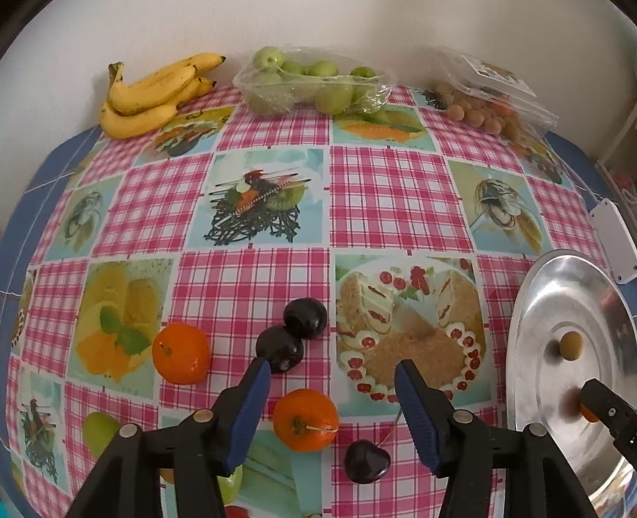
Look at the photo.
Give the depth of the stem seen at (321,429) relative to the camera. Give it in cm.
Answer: It's about 11.5 cm away.
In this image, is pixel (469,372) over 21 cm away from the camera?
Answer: No
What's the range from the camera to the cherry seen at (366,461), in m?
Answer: Close to 0.114 m.
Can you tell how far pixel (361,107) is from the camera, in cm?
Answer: Depth: 27.1 cm.
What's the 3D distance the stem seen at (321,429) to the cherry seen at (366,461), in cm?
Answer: About 3.4 cm apart.
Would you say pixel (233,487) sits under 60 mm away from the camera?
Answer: No
